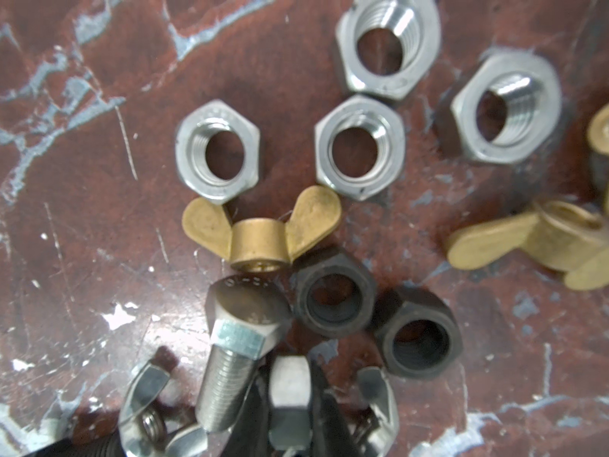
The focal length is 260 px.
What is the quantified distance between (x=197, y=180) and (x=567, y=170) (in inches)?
4.34

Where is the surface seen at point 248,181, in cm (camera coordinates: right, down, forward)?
(-1.6, -1.2, 7.2)

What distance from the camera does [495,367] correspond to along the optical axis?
96 millimetres

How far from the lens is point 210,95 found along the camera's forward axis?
0.08 m

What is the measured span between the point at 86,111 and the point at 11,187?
3.9cm

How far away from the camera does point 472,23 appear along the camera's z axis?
0.249 feet

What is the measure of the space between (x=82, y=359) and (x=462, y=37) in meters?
0.17

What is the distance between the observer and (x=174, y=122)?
0.261 feet

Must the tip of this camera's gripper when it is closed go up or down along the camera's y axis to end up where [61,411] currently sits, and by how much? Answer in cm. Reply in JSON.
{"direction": "down", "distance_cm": 2.1}

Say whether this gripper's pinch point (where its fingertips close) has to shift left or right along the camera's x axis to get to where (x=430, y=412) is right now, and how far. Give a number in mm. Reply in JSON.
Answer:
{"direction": "right", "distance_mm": 55}

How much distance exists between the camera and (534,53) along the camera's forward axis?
78 mm

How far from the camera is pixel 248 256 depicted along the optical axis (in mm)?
71

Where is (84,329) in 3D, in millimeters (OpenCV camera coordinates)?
(-85, 37, 93)

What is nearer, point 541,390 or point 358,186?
point 358,186

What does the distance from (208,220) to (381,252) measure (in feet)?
0.19

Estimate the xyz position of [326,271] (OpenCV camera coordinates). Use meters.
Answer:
(0.006, 0.012, 0.075)

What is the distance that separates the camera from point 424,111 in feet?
0.26

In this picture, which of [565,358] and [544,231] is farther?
[565,358]

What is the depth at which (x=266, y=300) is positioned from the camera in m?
0.07

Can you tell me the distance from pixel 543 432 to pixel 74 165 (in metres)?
0.19

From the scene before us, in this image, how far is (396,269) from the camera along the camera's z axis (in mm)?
89

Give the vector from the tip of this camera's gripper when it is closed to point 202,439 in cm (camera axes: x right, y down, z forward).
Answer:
(-3.2, 2.5, 0.3)

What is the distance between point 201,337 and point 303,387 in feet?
0.14

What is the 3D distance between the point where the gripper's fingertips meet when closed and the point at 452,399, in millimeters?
63

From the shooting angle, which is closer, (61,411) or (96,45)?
(96,45)
